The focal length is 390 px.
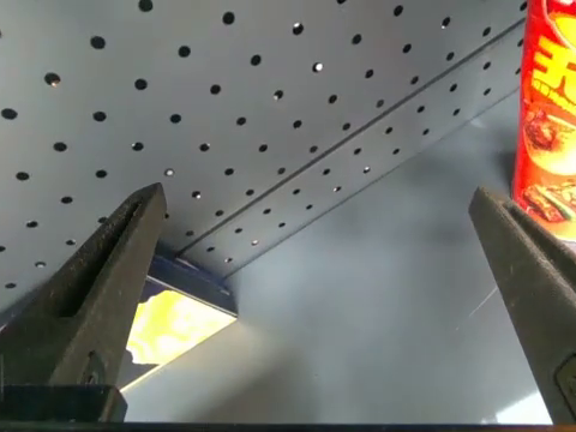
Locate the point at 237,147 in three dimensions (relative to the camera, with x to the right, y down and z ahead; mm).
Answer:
(-29, -39, 223)

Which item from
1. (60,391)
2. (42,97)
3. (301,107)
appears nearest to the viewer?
(60,391)

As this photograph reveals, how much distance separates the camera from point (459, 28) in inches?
9.05

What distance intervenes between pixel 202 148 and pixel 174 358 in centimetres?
16.4

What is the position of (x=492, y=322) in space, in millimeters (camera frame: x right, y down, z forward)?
(114, 59, 218)

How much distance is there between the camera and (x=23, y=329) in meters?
0.07

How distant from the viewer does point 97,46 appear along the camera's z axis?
0.511 ft

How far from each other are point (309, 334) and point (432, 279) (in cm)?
8.6

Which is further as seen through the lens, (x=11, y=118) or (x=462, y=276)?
(x=462, y=276)

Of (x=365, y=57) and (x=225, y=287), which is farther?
(x=225, y=287)

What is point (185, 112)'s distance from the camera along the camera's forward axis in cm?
19.4

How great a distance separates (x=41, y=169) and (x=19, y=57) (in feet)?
0.18

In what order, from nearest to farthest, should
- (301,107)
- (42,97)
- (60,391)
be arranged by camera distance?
(60,391), (42,97), (301,107)

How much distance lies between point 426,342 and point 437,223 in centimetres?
7.7

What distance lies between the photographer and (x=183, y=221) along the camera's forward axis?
0.25 meters

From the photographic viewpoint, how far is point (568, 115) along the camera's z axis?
0.15 metres

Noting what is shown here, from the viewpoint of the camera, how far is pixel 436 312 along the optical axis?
0.23 m

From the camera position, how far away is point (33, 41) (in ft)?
0.48

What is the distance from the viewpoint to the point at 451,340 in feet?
0.73

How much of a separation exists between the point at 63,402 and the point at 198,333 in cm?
21.9

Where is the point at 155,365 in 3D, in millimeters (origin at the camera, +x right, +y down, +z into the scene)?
(-97, 110, 285)

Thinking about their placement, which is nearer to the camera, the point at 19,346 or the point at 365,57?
the point at 19,346

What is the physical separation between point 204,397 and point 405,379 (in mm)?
134
